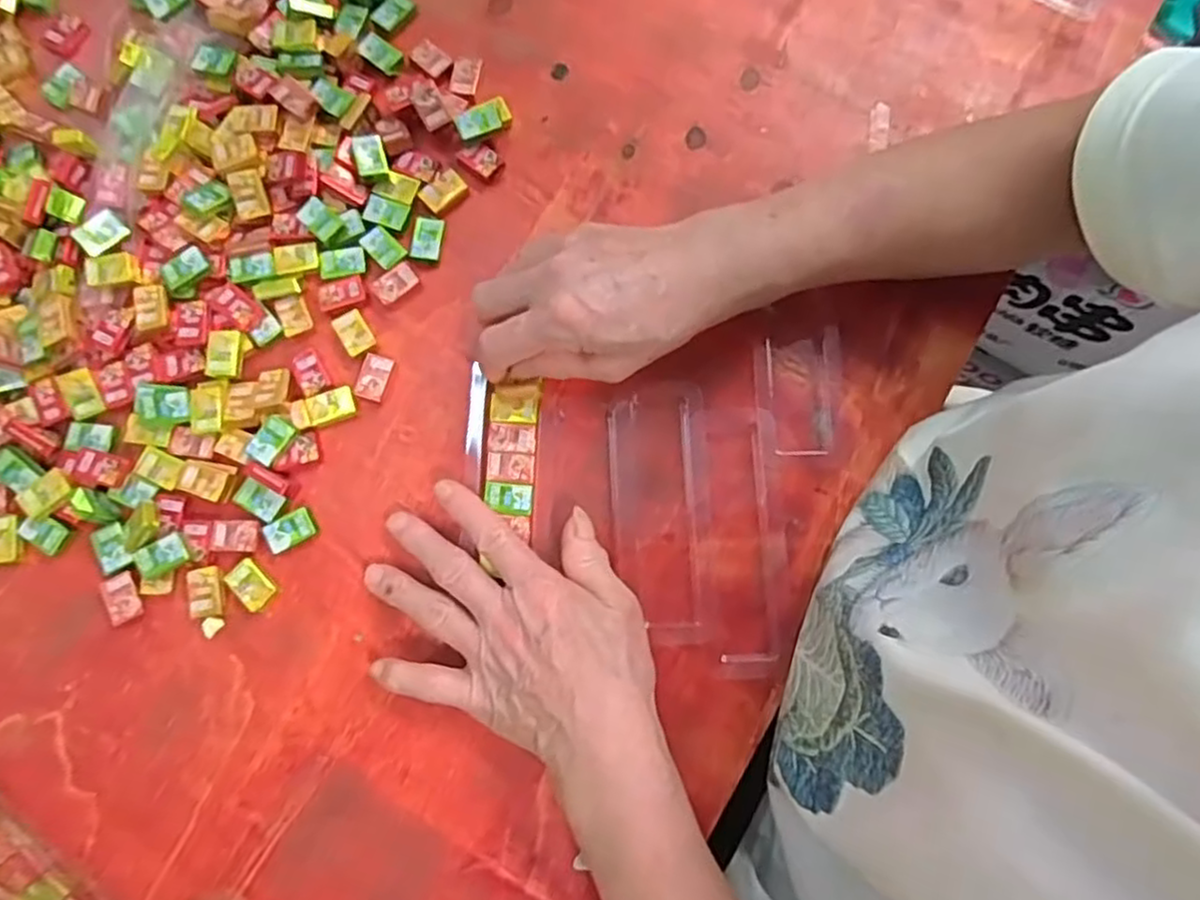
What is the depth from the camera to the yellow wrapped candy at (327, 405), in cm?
39.1
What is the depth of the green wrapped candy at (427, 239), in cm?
40.8
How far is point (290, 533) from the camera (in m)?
0.377
